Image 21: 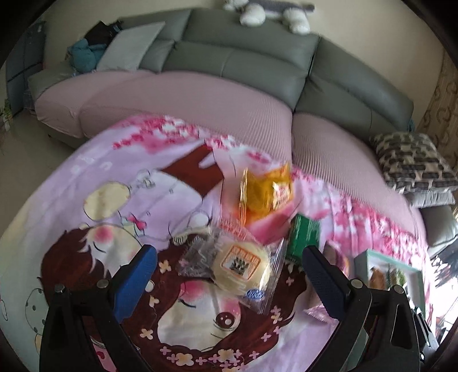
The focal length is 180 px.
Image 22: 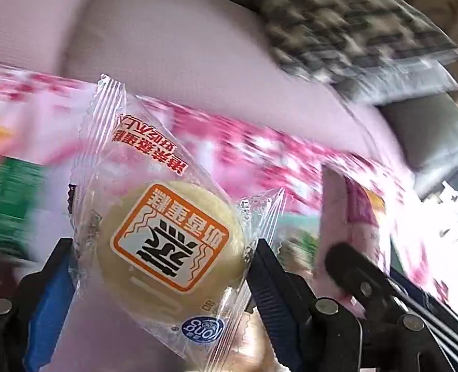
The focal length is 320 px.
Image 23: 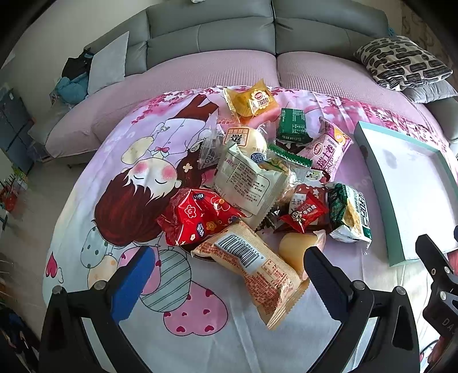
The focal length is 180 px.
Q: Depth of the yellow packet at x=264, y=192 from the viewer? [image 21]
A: 8.3 inches
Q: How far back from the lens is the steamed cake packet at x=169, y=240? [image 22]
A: 3.9 inches
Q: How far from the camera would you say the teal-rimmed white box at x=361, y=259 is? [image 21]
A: 8.2 inches
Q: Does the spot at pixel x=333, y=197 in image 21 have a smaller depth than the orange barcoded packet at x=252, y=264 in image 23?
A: No
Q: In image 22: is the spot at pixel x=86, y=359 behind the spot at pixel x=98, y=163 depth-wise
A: Yes
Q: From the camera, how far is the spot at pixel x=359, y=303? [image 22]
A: 5.7 inches
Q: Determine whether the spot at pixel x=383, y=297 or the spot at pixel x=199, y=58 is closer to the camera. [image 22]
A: The spot at pixel x=383, y=297
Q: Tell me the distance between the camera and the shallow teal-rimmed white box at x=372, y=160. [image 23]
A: 7.3 inches
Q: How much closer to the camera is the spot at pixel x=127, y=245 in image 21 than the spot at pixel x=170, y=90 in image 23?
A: 11.0 inches
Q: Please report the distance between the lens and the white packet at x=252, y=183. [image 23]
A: 6.6 inches
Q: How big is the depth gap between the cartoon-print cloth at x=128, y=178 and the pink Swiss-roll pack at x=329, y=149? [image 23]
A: 2.2 inches
